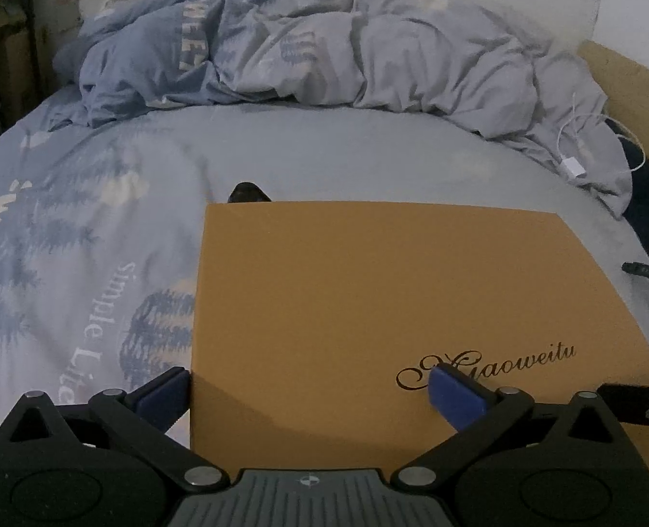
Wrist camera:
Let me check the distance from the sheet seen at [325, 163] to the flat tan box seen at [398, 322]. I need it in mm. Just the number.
430
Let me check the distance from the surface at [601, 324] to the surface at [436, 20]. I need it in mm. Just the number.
897
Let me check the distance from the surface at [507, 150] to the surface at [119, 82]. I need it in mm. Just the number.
864
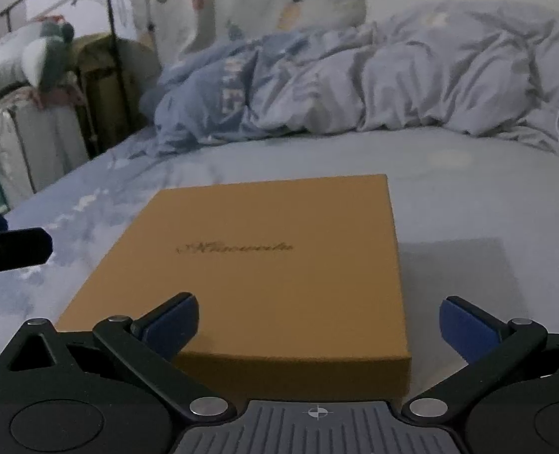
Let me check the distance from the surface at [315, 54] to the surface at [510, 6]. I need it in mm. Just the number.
719
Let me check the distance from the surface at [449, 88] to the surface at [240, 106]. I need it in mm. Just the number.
602
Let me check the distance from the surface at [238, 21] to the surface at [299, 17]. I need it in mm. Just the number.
277
